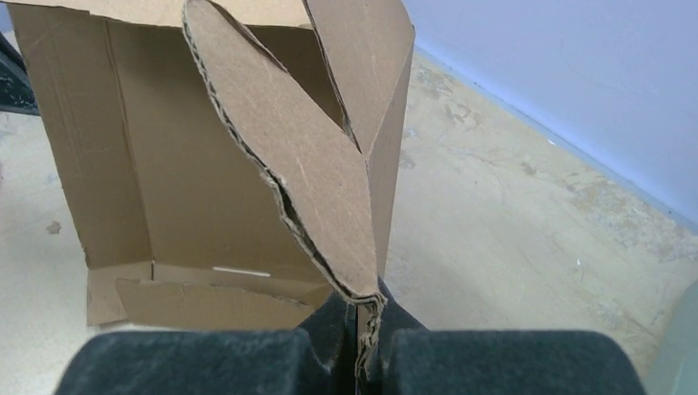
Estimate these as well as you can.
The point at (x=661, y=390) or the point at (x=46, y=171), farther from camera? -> The point at (x=46, y=171)
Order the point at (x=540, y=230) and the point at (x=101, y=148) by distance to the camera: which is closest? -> The point at (x=101, y=148)
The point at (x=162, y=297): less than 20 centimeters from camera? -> No
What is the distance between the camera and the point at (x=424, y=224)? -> 47.3 centimeters
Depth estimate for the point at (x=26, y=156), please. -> 51.4 centimeters
